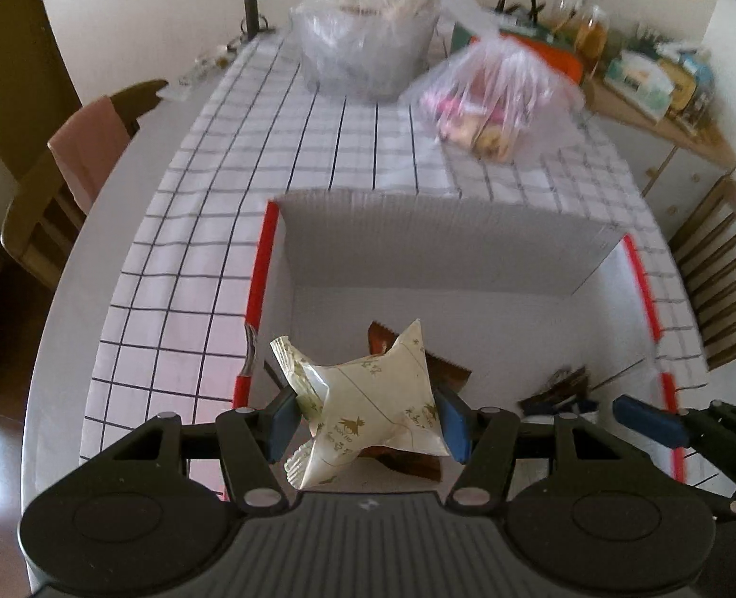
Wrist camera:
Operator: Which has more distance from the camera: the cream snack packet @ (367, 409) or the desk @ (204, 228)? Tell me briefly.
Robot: I think the desk.
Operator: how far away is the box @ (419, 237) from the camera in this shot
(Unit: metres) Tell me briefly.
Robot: It's about 0.249 metres away.
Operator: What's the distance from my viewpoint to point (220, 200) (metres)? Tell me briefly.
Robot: Point (220, 200) sits about 0.348 metres away.
